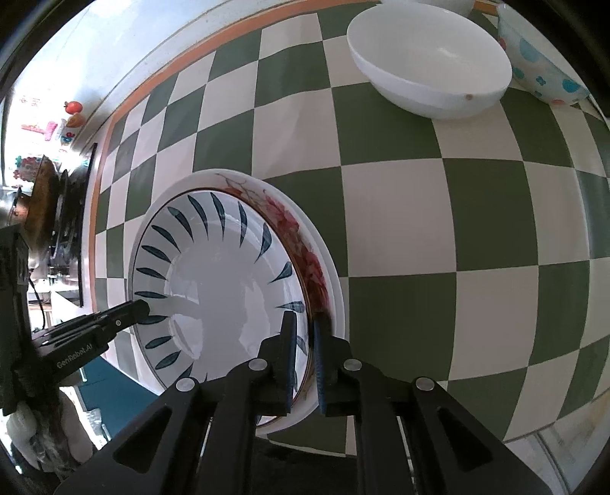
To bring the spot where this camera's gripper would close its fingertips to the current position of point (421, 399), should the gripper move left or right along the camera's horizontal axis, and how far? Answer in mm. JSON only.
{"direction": "right", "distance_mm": 33}

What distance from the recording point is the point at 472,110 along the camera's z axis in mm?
94

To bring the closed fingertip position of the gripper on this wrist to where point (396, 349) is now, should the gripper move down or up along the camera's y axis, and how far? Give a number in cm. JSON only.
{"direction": "down", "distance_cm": 2.5}

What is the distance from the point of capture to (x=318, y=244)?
12.2 centimetres

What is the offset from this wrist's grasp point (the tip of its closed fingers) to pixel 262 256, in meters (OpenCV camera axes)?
(-0.028, -0.038, 0.018)

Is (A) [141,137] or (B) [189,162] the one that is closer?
(B) [189,162]

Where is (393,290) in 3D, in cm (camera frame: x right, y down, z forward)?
(5.7, 2.0, 14.8)

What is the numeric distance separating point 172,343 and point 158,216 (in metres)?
0.112

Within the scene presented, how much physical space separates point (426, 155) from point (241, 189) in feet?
0.417

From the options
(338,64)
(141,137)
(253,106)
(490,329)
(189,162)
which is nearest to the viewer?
(490,329)

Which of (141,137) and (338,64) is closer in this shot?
(338,64)

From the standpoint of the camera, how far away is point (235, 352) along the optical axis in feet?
0.522

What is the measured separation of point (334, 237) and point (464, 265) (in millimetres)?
92

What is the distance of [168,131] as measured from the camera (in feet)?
0.760

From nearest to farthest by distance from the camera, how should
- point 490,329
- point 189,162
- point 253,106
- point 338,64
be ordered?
point 490,329 < point 338,64 < point 253,106 < point 189,162

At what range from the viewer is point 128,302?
16.6cm

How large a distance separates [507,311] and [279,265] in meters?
0.163

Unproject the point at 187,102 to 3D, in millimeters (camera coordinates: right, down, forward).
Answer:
(-150, -199, 223)

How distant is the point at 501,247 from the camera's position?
12.2 centimetres

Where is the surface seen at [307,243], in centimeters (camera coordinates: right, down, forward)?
(0.1, -0.8, 12.1)

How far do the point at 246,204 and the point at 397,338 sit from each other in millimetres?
129

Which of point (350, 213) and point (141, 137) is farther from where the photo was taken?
point (141, 137)

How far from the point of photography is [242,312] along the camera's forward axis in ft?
0.513

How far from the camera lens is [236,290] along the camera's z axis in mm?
158

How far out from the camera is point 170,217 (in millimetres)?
161

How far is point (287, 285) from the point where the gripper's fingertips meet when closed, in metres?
0.027

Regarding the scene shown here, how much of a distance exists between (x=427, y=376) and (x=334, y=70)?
0.854 ft
